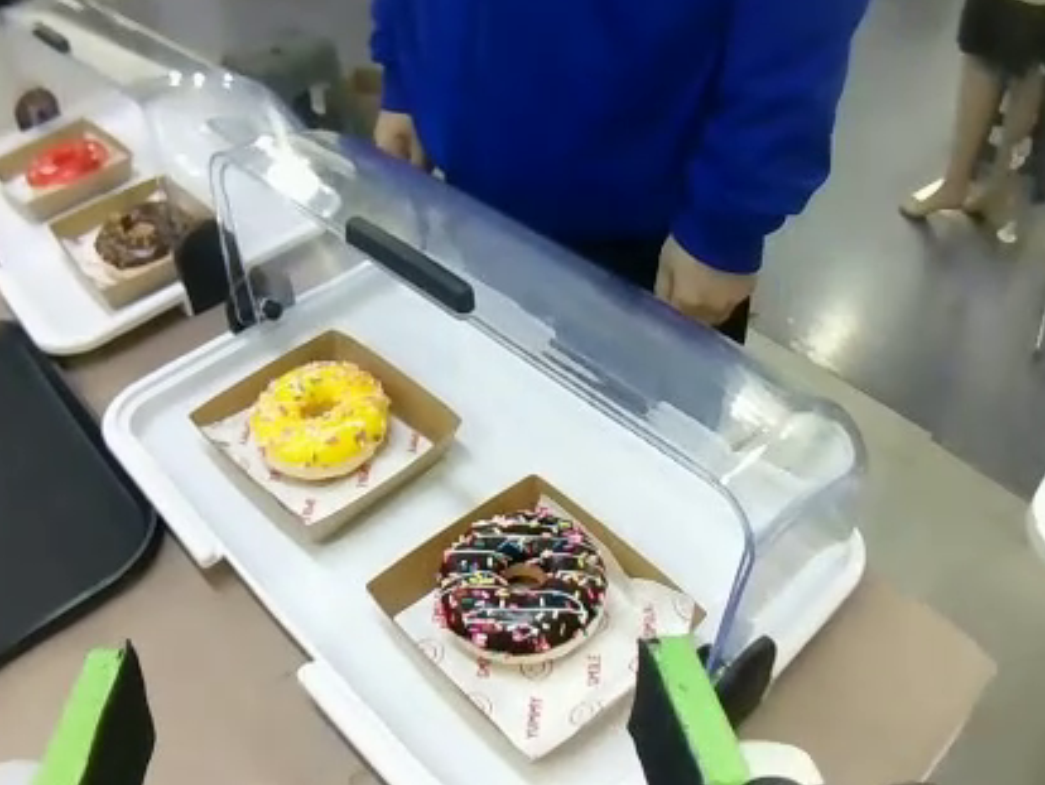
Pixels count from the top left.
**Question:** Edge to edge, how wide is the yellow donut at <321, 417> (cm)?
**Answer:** I'd put it at 8.7 cm.

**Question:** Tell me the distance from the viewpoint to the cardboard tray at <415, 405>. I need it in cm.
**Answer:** Close to 60.6 cm.

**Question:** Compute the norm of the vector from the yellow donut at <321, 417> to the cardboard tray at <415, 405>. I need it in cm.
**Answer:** Roughly 6.4 cm in a straight line.

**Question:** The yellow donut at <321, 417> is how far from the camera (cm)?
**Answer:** Somewhere near 58.4 cm.

